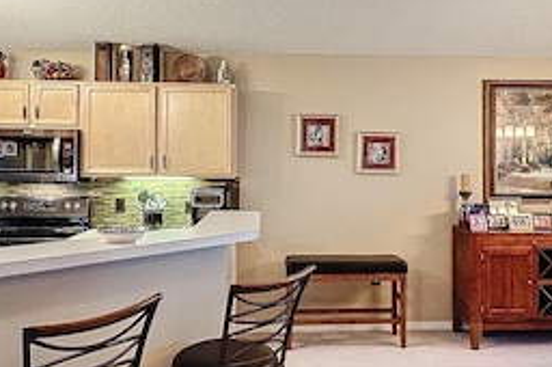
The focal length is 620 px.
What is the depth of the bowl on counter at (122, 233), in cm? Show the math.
Opposite edges: (98, 232), (146, 232)
Actual size ≈ 19.9 cm
Size in the image = 146 − 98 = 48 px
Depth = focal length × actual size ÷ size in the image = 620 × 19.9 ÷ 48 = 257.0 cm
